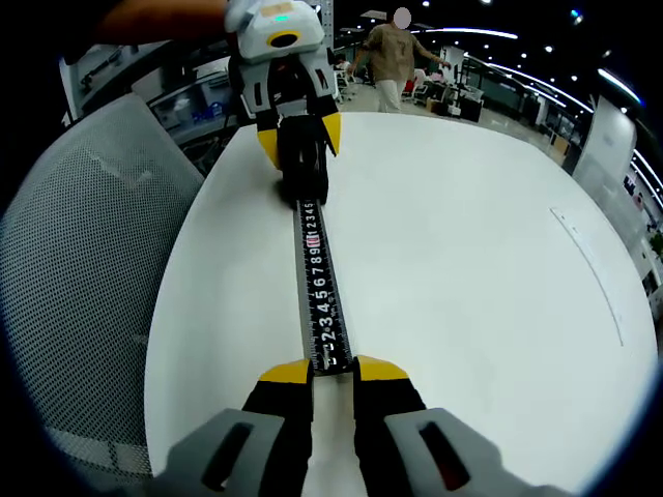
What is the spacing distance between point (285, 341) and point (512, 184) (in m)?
0.42

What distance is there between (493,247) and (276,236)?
0.22 m

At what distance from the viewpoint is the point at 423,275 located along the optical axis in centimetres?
16.8

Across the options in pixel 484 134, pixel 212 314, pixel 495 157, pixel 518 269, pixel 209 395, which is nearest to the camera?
pixel 209 395

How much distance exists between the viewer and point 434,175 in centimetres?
27.5

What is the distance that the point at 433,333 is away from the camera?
13.7 centimetres

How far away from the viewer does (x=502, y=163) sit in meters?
0.34

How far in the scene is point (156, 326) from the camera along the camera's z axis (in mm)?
135

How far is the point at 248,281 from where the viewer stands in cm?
16.7

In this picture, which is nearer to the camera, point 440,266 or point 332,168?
point 440,266

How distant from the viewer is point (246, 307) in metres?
0.15

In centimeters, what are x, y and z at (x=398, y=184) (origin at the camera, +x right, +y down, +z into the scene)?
(7.8, -8.8, 25.3)

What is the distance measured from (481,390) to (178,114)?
137.3cm

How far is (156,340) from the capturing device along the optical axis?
0.417 feet

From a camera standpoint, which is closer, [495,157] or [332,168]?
[332,168]

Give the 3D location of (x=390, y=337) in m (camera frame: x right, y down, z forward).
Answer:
(0.037, 0.054, 0.137)

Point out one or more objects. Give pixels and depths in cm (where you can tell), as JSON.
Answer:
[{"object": "person", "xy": [393, 57]}, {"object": "blade", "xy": [317, 275], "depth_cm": 15.4}, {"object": "case", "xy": [301, 171], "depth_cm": 19.2}]

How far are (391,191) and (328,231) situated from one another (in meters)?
0.10
